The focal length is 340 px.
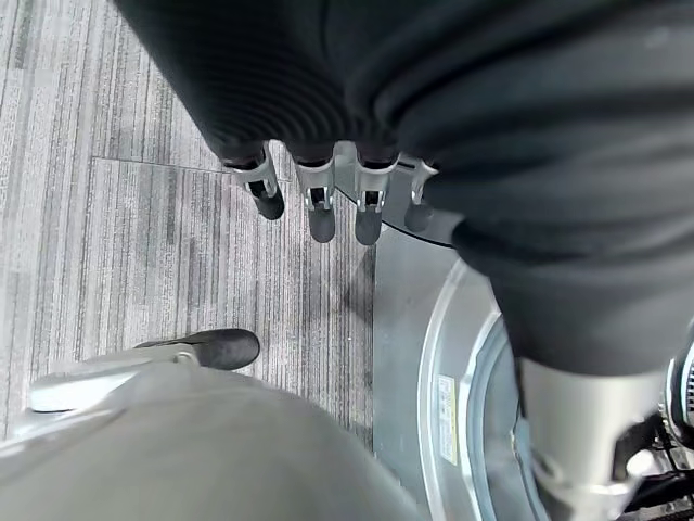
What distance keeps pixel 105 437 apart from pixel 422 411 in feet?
1.093

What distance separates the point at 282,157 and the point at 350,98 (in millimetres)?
523

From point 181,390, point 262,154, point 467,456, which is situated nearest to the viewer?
point 262,154

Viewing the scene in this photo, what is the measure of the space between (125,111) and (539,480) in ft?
2.061

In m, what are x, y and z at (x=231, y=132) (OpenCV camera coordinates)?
(-0.030, -0.036, 0.084)

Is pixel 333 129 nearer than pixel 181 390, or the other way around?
pixel 333 129

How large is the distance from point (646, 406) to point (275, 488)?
0.103 meters

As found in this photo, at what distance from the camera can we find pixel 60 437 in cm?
12.0

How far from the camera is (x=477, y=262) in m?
0.071

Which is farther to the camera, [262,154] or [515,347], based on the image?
[262,154]

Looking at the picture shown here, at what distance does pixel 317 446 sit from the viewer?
0.466 feet

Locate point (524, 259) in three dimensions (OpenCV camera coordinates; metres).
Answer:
(0.031, -0.004, 0.062)

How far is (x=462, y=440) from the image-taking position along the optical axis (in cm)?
33.9

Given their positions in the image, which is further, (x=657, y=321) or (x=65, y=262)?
(x=65, y=262)

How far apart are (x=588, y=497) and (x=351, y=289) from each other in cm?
50.2

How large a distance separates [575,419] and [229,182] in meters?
0.545

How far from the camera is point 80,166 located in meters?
0.476

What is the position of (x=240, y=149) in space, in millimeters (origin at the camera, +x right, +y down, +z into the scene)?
(-32, -37, 96)

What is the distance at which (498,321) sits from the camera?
303 mm

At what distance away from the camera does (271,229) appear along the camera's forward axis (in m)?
0.540

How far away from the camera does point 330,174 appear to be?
0.471 ft

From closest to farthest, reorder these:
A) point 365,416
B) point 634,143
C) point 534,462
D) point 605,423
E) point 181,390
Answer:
point 634,143, point 605,423, point 534,462, point 181,390, point 365,416

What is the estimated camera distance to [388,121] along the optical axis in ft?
0.223
